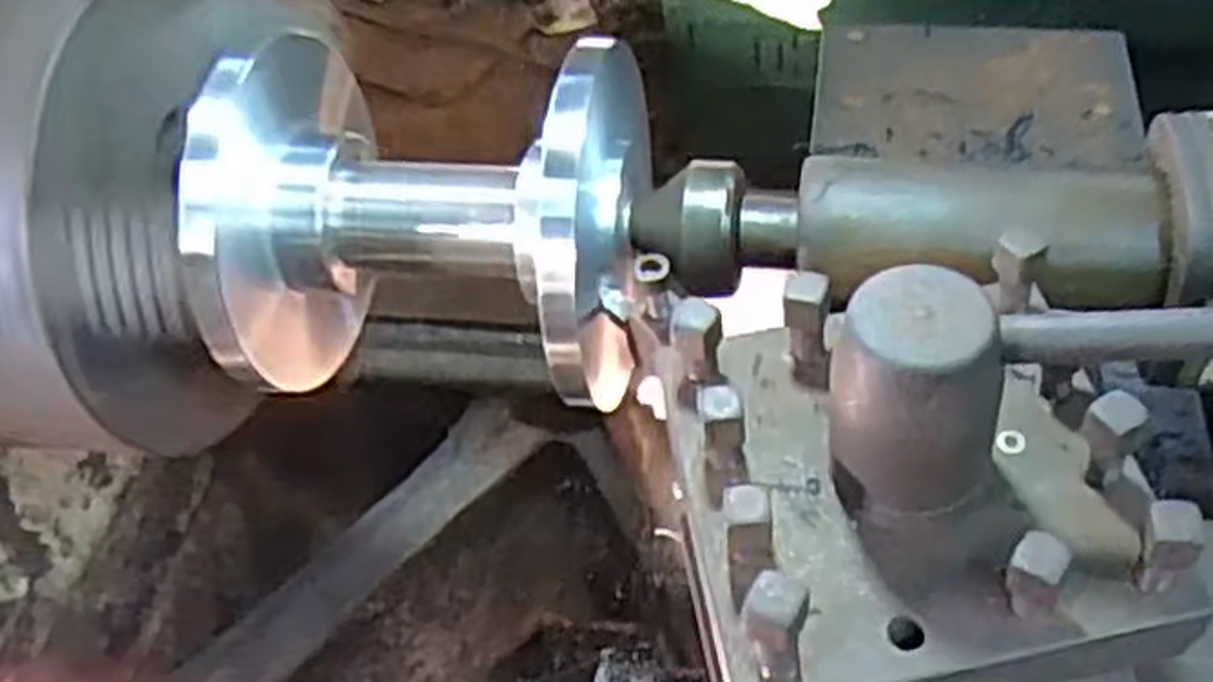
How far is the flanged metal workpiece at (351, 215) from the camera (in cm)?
52.5
